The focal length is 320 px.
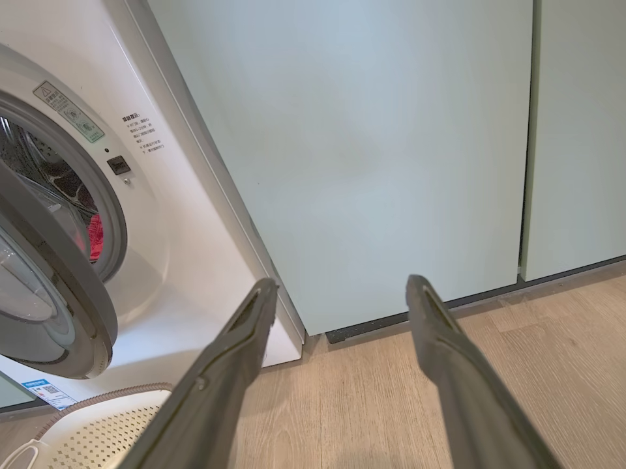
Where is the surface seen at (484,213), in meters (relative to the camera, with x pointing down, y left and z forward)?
(-0.032, -0.271, 0.485)

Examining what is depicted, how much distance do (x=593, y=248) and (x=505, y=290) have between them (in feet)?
0.557

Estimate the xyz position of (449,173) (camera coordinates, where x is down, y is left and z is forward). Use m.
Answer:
(-0.087, -0.196, 0.446)

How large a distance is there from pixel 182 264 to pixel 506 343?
0.585m

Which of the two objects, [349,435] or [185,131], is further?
[349,435]

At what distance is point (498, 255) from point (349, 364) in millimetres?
352

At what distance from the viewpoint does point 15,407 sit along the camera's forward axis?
32.18 inches

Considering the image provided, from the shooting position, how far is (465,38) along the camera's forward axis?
35.5cm

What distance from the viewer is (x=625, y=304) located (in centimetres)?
54.8

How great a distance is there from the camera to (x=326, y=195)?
17.97 inches

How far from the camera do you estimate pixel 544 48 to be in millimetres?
362

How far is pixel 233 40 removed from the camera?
35.1 cm

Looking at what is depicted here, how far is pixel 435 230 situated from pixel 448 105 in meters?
0.191

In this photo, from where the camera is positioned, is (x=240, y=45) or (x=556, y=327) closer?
(x=240, y=45)

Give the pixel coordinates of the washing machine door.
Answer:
(19, 214)

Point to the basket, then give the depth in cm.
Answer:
(111, 423), 59.1 cm

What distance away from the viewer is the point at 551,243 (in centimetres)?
52.2

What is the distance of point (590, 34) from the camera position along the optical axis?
1.161 ft

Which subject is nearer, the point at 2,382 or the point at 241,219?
the point at 241,219
